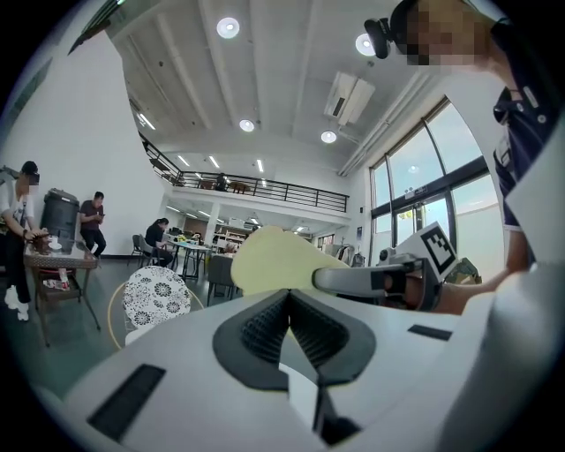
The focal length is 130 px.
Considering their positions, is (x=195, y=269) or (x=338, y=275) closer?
(x=338, y=275)

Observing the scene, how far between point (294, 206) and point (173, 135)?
245.95 inches

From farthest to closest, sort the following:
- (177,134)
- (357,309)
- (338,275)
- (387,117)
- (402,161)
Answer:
1. (177,134)
2. (402,161)
3. (387,117)
4. (338,275)
5. (357,309)

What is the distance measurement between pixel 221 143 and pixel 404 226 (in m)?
6.88

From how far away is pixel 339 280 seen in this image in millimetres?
134

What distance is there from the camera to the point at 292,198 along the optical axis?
196.01 inches

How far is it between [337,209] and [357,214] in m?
0.91

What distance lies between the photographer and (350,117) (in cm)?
317.4

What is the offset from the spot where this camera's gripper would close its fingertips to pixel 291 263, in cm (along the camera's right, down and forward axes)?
(0.1, -0.4, 5.5)

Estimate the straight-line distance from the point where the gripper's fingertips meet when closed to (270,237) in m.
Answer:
0.08

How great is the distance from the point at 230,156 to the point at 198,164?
1.92 meters

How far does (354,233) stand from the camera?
434.0 cm

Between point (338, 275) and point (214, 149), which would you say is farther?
point (214, 149)

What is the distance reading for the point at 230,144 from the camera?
4.73 meters

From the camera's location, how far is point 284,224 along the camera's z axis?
19.117ft

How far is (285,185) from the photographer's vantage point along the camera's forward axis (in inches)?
197.93

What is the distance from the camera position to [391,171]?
3270 millimetres

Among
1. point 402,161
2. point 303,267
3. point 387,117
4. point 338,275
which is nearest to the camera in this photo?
point 338,275

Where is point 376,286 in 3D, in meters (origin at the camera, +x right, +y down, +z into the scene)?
(0.095, 0.064, 0.114)

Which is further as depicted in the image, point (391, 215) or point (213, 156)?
point (213, 156)

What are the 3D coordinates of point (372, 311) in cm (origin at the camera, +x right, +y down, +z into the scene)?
(5.1, 5.1, 6.2)

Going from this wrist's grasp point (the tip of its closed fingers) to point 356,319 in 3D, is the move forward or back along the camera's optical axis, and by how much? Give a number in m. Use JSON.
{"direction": "back", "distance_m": 0.052}

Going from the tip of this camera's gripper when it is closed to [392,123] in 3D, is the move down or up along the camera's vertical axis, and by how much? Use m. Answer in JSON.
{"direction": "up", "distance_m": 2.877}

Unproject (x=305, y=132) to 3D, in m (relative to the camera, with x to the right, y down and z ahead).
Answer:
(0.830, -3.567, 4.520)

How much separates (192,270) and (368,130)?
6762 mm

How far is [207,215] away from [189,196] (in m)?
1.71

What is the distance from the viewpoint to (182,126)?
13.929 ft
